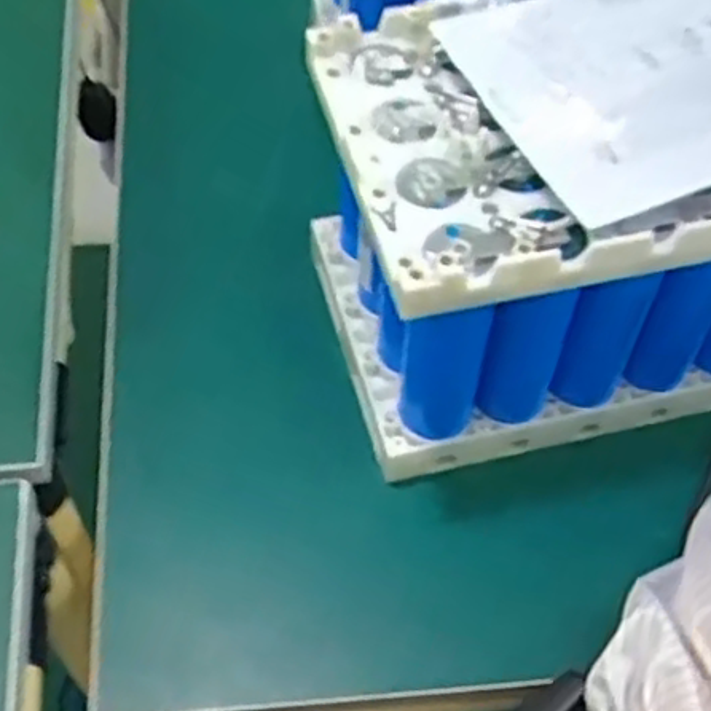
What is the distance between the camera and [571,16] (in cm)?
50.3

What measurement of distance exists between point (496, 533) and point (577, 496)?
0.052 m

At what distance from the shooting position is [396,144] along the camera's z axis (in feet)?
1.551

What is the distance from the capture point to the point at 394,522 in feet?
1.740

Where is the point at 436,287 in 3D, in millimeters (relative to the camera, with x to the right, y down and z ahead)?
(34, -28, 416)

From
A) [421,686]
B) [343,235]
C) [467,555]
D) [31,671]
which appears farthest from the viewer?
[343,235]

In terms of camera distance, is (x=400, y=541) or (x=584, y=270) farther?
(x=400, y=541)

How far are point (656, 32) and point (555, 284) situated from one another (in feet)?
0.525

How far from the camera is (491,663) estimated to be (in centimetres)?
47.1

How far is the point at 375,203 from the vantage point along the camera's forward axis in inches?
17.95

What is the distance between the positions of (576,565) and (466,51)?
26.4 centimetres

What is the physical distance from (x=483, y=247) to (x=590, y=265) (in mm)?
46

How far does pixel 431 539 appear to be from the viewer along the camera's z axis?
0.525 meters

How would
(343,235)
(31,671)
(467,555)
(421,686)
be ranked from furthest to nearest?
(343,235) > (467,555) > (421,686) > (31,671)

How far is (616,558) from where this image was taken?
0.512m

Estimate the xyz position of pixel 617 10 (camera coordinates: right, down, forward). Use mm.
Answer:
(133, -173, 514)

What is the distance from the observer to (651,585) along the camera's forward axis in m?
0.466

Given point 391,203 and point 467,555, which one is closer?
point 391,203

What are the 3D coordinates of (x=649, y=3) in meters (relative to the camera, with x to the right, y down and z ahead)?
(0.150, -0.178, 0.519)

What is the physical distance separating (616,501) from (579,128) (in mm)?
203

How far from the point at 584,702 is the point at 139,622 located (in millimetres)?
221

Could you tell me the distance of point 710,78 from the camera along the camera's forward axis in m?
0.487

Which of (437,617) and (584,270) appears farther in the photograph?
(437,617)
